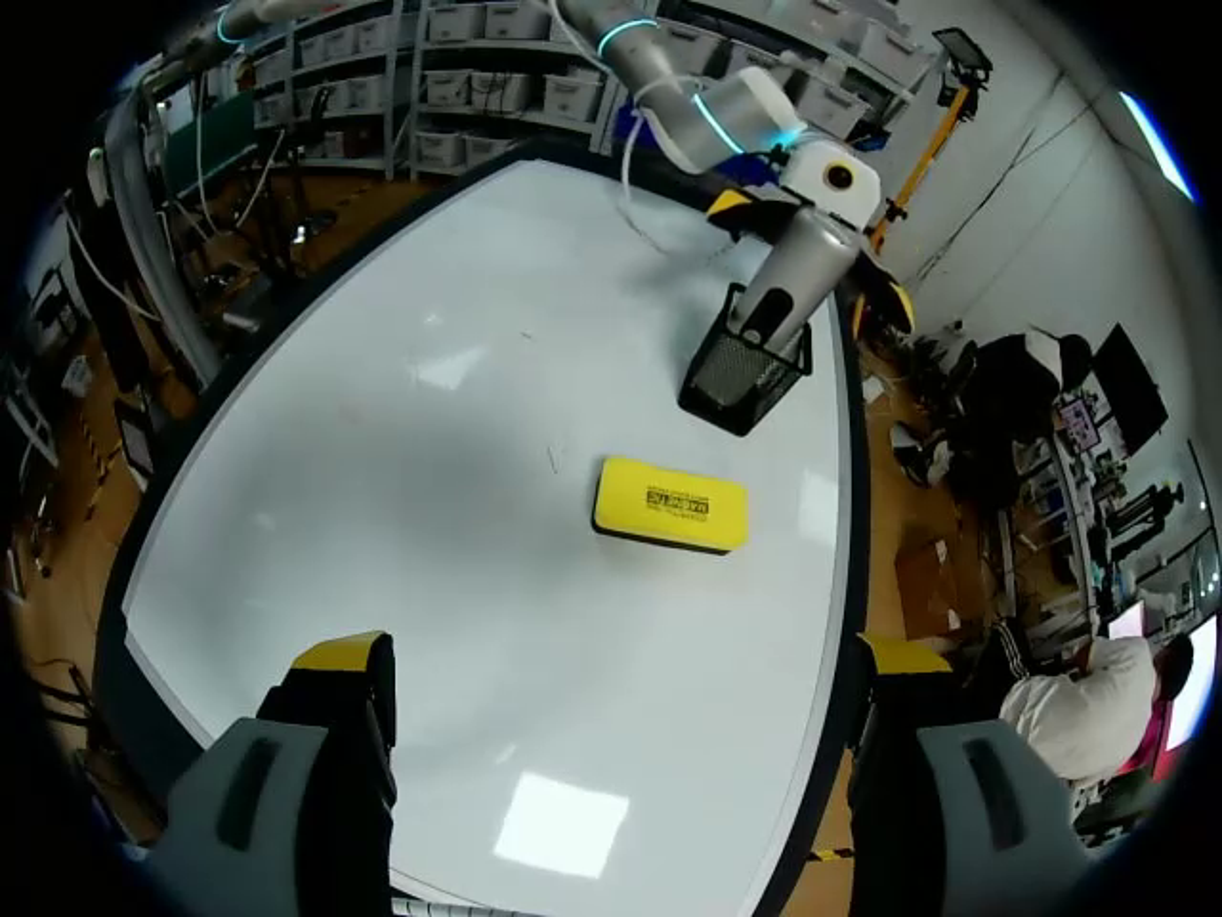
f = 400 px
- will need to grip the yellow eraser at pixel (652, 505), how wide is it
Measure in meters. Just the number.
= 0.053
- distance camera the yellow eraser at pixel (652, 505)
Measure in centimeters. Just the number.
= 27.4
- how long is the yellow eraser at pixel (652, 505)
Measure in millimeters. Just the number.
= 108
